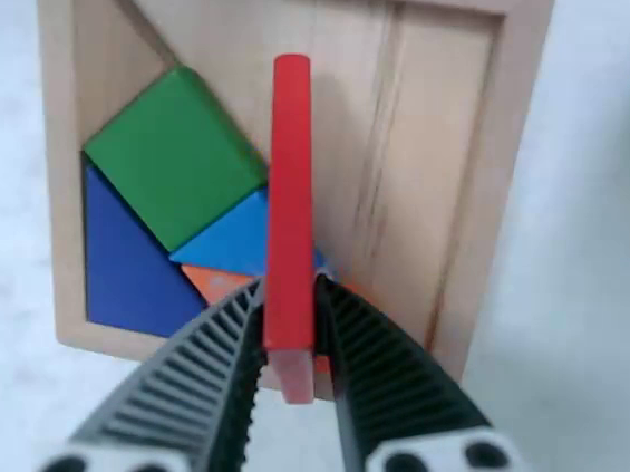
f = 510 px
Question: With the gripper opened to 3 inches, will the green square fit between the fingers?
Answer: yes

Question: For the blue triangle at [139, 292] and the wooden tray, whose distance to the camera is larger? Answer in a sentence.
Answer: Of the blue triangle at [139, 292] and the wooden tray, the more distant from the viewpoint is the blue triangle.

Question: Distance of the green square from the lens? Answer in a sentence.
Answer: The estimated depth of the green square from the camera is 5.2 inches.

